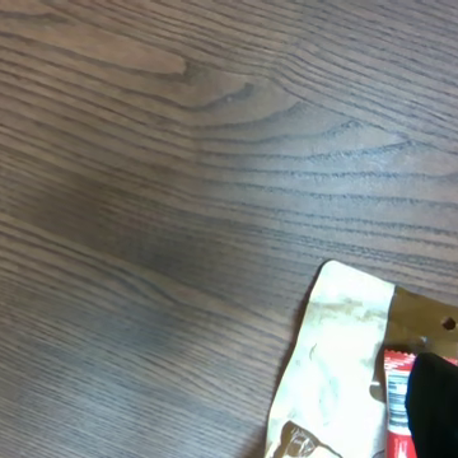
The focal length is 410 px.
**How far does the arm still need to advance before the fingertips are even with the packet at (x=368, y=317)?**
0.123 m or so.

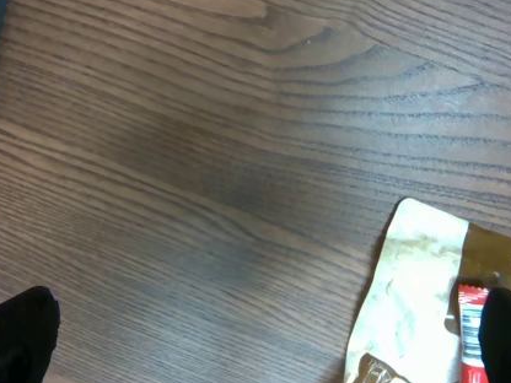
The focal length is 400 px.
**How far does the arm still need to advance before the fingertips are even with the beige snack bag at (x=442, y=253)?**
0.123 m or so.

